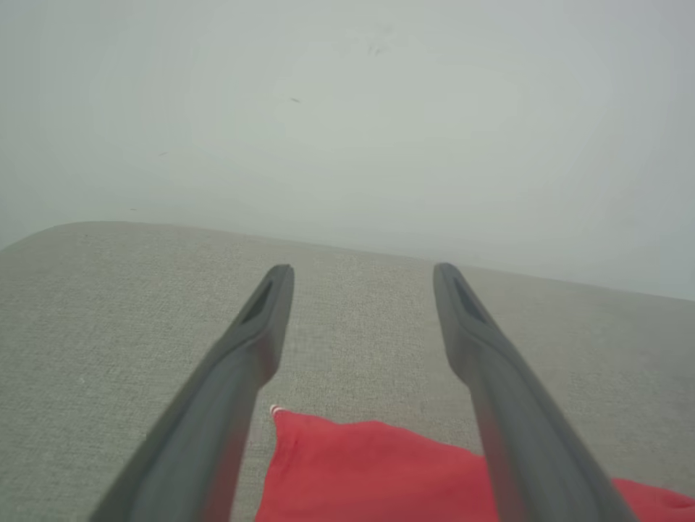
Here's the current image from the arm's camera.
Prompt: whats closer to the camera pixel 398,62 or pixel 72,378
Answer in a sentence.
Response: Between pixel 398,62 and pixel 72,378, the one more in the foreground is pixel 72,378.

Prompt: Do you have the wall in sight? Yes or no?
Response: Yes.

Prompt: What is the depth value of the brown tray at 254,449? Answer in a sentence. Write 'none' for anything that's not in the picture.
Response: none

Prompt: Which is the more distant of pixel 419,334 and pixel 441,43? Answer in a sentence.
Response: Between pixel 419,334 and pixel 441,43, the more distant from the lens is pixel 441,43.

